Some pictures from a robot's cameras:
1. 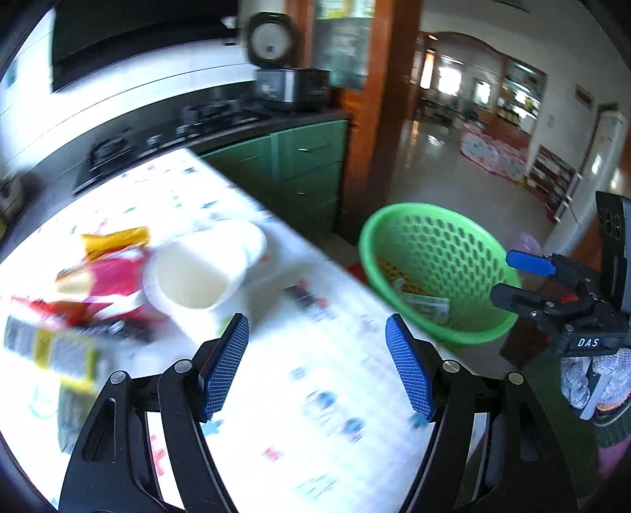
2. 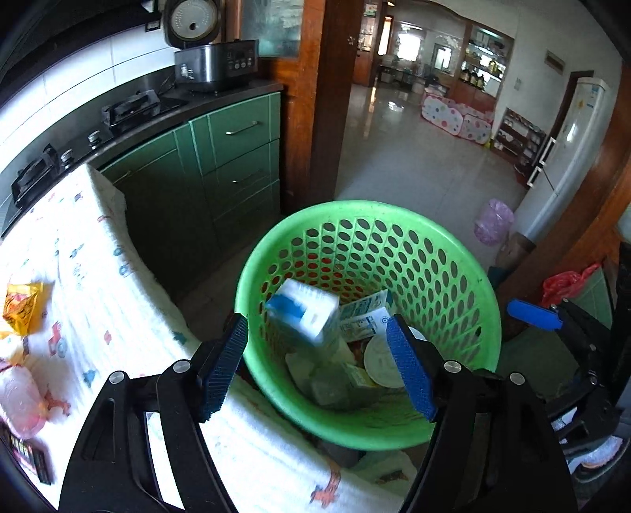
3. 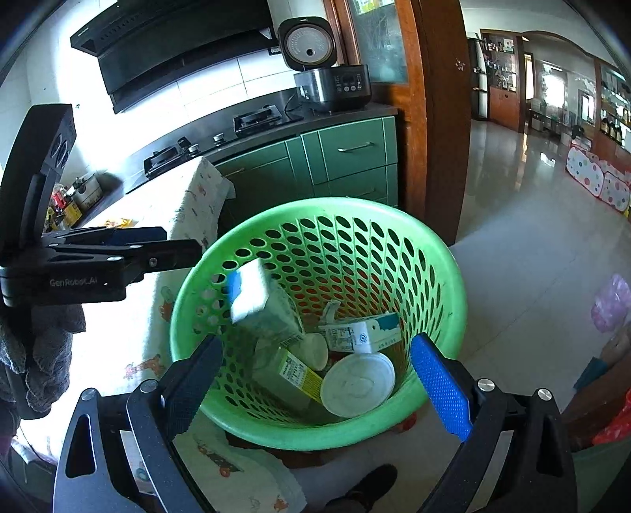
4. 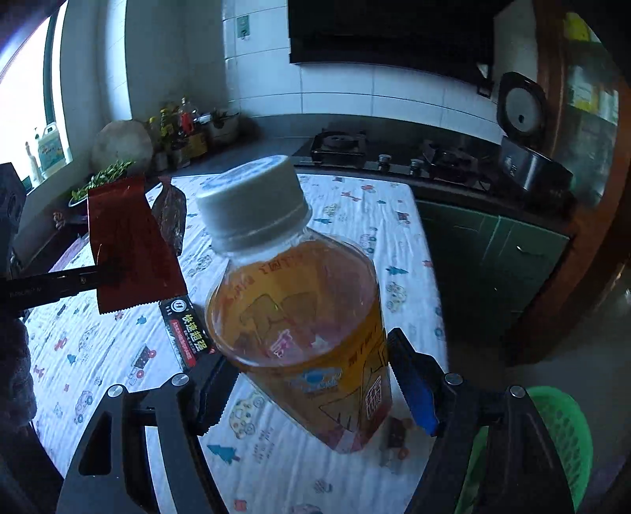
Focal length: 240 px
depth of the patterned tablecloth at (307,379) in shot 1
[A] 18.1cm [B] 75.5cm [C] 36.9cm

[A] 18.1cm

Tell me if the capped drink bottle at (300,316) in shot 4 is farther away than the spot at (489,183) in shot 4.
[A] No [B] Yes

[A] No

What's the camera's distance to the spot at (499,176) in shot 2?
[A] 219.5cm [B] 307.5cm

[A] 219.5cm

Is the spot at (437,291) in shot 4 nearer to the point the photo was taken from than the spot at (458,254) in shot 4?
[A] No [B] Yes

[B] Yes

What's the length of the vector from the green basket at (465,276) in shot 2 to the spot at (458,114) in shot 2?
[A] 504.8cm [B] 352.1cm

[B] 352.1cm

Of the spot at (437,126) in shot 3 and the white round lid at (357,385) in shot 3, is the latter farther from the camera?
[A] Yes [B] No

[B] No

